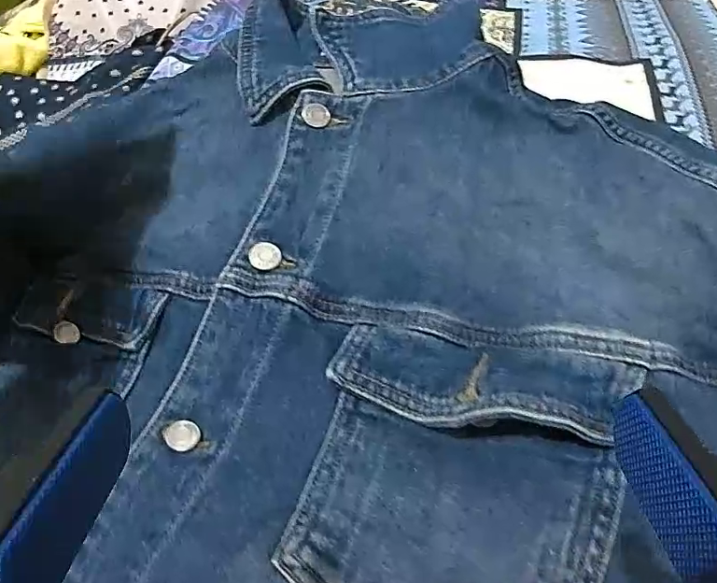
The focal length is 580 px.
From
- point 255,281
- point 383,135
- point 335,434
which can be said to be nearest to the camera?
point 335,434

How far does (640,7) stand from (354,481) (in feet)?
1.416

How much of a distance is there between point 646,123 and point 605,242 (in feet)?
0.311

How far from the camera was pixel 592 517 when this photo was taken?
18.8cm

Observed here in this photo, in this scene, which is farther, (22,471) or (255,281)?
(255,281)

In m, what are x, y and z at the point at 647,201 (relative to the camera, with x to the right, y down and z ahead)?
(0.146, -0.043, 0.263)

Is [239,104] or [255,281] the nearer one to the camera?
[255,281]

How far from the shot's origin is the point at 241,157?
34.2 centimetres

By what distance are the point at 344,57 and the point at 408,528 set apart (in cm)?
28.5

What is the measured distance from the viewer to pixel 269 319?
27.5cm

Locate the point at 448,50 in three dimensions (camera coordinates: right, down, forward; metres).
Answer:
(0.057, -0.150, 0.337)

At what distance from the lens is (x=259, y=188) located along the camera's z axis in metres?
0.323

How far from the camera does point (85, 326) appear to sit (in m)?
0.295

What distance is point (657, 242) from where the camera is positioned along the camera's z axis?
247 millimetres

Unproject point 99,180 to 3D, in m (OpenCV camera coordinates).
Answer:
(-0.169, -0.069, 0.343)

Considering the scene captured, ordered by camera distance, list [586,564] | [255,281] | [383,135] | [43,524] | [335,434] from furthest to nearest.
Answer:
[383,135]
[255,281]
[335,434]
[586,564]
[43,524]

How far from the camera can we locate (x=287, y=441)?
0.235m

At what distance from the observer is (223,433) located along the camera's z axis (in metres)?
0.243

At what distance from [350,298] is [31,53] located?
0.569 m

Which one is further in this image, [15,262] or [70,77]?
[70,77]

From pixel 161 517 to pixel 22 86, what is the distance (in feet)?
1.685

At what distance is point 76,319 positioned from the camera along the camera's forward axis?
0.299 meters

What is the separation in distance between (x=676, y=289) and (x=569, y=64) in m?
0.197
